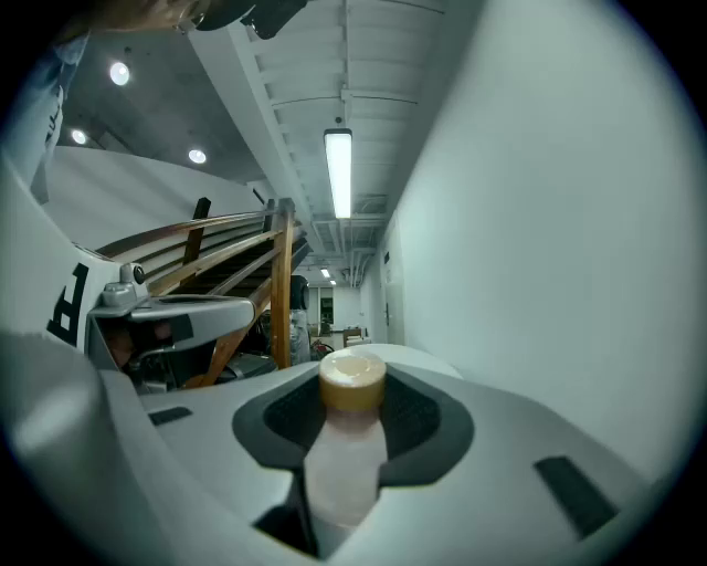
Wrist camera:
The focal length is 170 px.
The camera is separated from the point at <316, 199> by 178.4 cm.
Of the point at <451, 281> and the point at <259, 157>, the lower depth value goes to the point at <451, 281>.
Seen from the camera, the point at <214, 317> lies at a depth of 9.7 cm.
The estimated depth of the point at <238, 357> from the camera is 92.9 cm.
Of the pair the point at <231, 194> and the point at <504, 203>, the one farther out is the point at <231, 194>.
